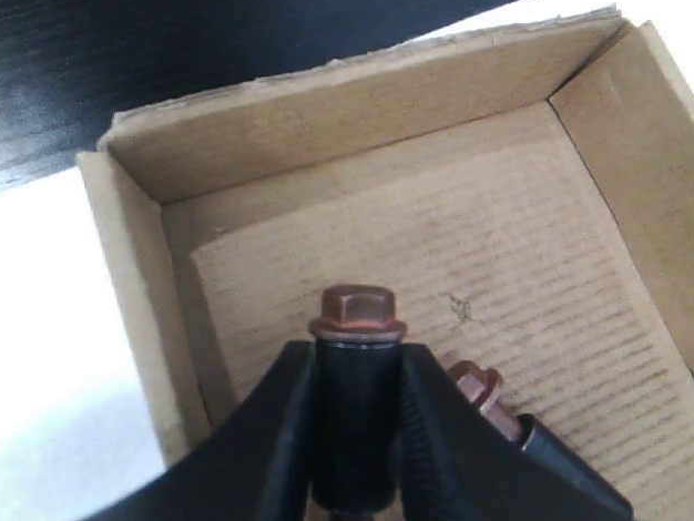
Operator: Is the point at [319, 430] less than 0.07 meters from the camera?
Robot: no
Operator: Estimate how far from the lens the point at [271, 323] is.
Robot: 0.151 meters
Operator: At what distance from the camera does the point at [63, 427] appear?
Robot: 0.136 meters
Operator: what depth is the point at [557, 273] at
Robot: 0.174 meters
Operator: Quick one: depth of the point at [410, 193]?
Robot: 0.170 meters
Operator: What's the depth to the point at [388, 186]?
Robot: 0.169 meters
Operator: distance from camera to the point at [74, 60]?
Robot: 0.162 meters
